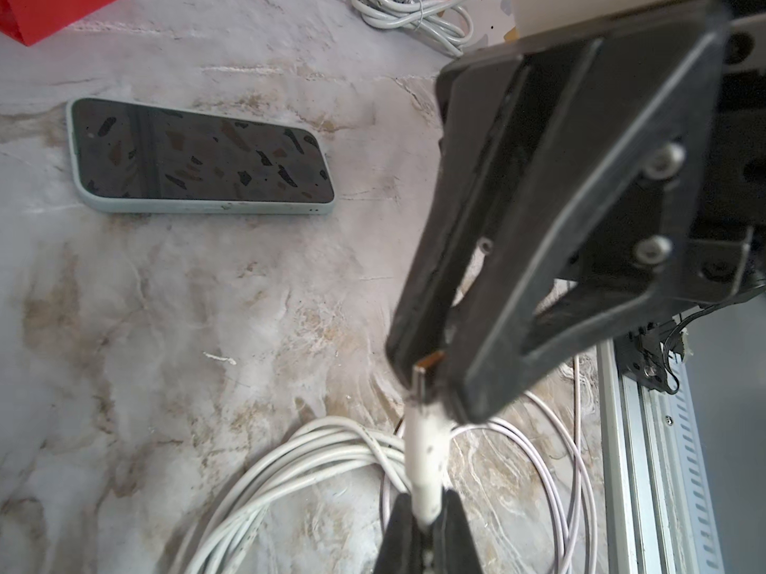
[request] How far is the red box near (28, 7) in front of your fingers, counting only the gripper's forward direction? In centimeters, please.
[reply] about 20.2 centimeters
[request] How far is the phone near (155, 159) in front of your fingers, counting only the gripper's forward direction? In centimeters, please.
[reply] about 17.2 centimeters
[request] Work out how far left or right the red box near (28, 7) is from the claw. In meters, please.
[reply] 0.237 meters left
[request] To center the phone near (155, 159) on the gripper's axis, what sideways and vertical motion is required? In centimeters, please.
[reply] 16.8 centimeters left / 6.7 centimeters up
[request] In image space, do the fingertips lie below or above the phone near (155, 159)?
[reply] below
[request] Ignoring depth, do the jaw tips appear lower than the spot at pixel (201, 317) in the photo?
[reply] yes
